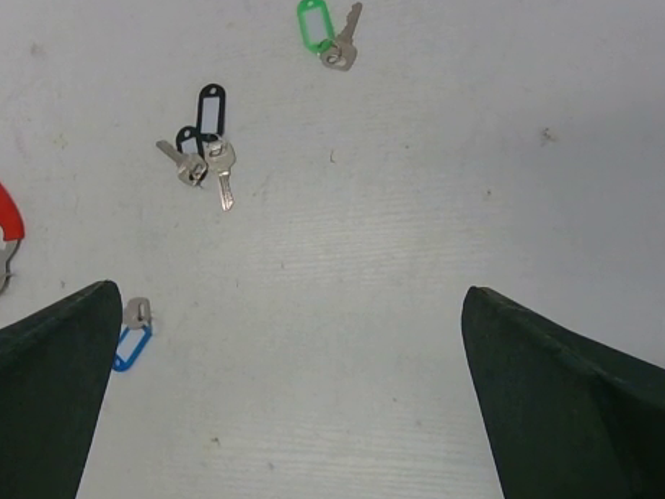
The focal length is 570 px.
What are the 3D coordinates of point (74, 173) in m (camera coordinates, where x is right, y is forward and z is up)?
(-0.225, 0.481, 0.066)

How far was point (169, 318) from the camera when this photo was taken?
0.44 metres

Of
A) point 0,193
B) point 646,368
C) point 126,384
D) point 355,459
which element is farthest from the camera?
point 0,193

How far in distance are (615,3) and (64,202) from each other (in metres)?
0.45

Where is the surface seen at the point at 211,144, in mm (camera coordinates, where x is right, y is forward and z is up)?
(-95, 439, 82)

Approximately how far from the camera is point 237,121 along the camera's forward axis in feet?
1.44

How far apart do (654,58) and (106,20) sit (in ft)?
1.41

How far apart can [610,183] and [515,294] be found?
0.295 ft

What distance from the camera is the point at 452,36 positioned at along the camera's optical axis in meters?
0.39

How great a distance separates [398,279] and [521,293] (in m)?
0.08

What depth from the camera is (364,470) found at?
387mm

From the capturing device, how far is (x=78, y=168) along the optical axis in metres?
0.48

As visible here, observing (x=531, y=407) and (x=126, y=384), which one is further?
(x=126, y=384)

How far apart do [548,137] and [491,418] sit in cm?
28.3

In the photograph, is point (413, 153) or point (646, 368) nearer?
point (646, 368)

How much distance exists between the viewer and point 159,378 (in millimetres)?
438

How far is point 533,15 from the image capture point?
0.38 meters

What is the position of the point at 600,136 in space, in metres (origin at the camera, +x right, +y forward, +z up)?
(0.168, 0.361, 0.071)

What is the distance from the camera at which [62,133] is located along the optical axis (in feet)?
1.60

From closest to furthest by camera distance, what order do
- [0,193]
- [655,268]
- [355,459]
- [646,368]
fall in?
[646,368] < [655,268] < [355,459] < [0,193]

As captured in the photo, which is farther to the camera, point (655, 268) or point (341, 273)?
point (341, 273)

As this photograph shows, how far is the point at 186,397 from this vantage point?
1.410ft

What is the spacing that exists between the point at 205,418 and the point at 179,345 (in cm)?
5.8
